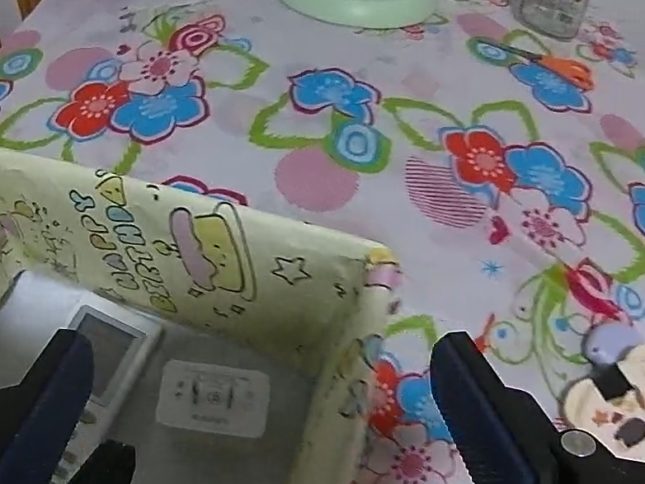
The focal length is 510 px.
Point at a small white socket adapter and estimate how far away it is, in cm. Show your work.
Location: (213, 397)
Edge pixels: (159, 391), (269, 407)
Apparent size = √((269 - 159)² + (407 - 391)²) = 111 px
Actual size ≈ 4.1 cm
Distance = focal length · actual size / apparent size = 510 · 4.1 / 111 = 18.8 cm
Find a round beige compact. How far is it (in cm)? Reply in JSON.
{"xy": [635, 410], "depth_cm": 18.9}
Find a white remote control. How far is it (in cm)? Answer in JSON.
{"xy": [108, 347], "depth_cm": 21.4}
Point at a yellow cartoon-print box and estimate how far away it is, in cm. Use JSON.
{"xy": [181, 240], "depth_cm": 19.1}
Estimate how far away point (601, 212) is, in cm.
30.5
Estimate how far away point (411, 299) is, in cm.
26.3
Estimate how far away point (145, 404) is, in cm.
21.2
